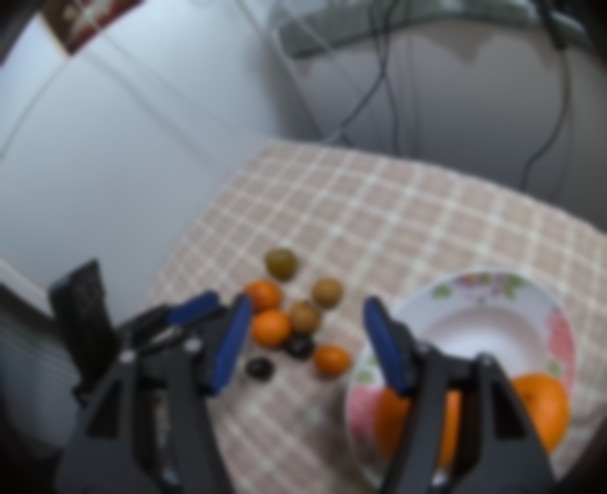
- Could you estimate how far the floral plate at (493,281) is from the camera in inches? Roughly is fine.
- 5 inches
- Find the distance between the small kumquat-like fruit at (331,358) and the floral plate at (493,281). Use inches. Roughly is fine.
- 5 inches
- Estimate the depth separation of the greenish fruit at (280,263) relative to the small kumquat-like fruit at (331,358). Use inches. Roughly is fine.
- 3 inches
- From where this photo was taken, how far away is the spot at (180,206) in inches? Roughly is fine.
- 14 inches
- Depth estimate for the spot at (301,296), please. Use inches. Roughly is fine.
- 9 inches
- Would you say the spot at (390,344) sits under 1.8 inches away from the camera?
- no
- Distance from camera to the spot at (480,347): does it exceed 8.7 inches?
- no
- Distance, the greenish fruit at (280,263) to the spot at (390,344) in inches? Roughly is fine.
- 7 inches
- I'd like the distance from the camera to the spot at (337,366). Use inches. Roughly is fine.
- 6 inches
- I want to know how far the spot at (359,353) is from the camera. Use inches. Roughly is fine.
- 7 inches
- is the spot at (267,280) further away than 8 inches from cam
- yes
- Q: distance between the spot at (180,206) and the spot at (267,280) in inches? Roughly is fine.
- 9 inches
